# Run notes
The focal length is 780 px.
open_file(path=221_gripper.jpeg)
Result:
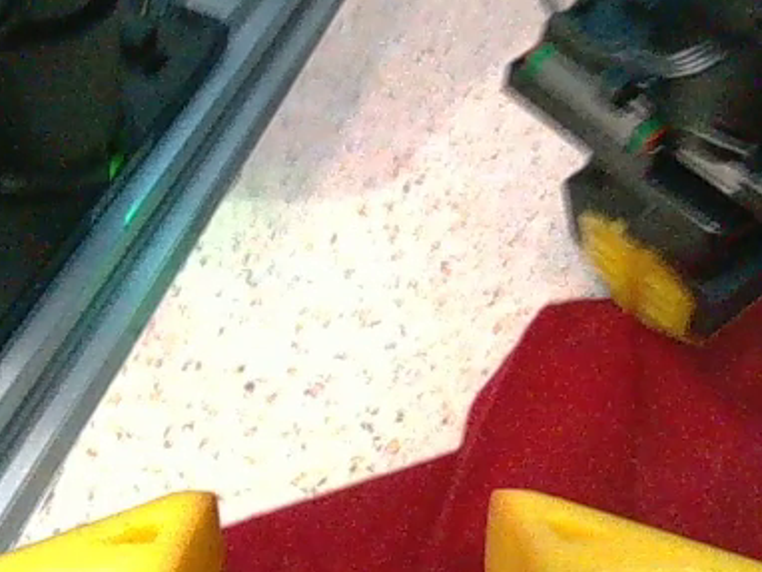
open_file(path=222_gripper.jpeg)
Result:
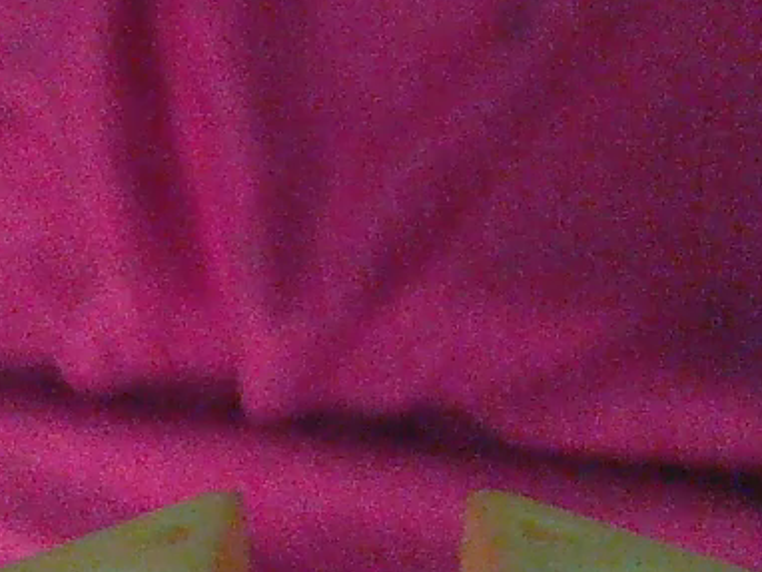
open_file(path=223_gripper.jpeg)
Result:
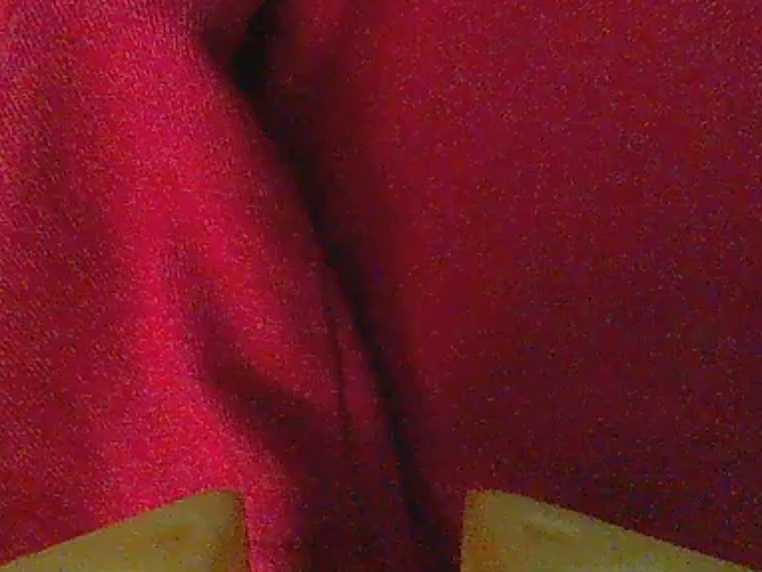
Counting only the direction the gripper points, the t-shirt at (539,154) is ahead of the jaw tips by 0.035 m.
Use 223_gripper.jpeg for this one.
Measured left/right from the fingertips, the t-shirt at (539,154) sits 0.026 m right.
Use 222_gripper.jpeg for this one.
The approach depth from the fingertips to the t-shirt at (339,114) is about 0.078 m.
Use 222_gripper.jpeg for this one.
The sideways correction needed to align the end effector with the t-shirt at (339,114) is 0.002 m left.
